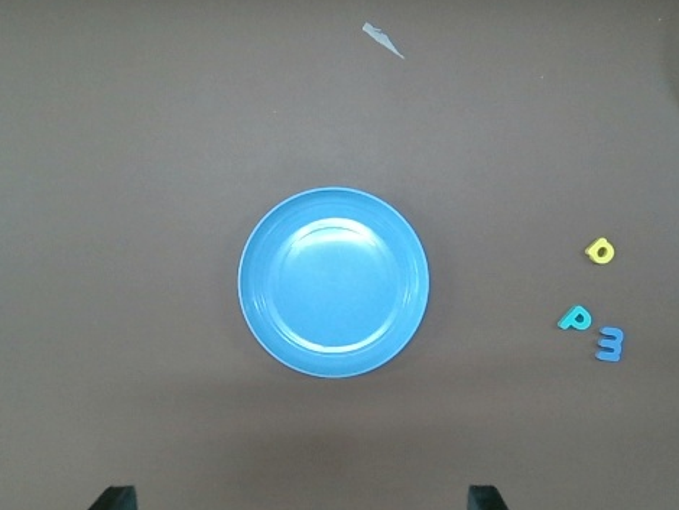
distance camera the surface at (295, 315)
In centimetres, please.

About 59.4 cm.

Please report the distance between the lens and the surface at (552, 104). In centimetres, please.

About 60.3 cm.

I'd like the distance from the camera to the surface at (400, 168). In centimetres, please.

About 60.3 cm.

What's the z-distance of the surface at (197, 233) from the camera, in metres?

About 0.601 m.

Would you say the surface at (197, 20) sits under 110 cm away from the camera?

Yes.

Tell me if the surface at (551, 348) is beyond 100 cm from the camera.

No.

